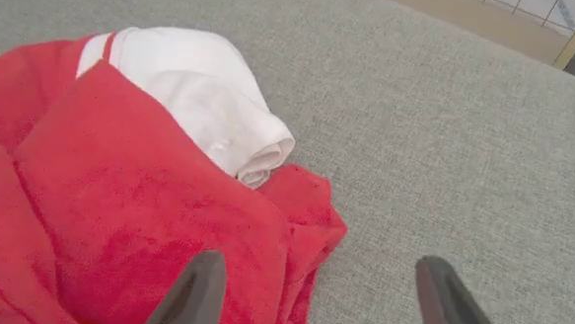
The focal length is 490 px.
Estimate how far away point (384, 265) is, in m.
0.22
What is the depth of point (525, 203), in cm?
24.4
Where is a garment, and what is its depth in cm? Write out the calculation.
Pixel: (182, 63)
Opposite edges: (115, 32), (291, 149)
Size in the image = √((291 − 115)² + (149 − 32)²) = 211 px
Actual size ≈ 9.9 cm
Depth = focal length × actual size / size in the image = 490 × 9.9 / 211 = 23.0 cm
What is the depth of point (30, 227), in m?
0.12
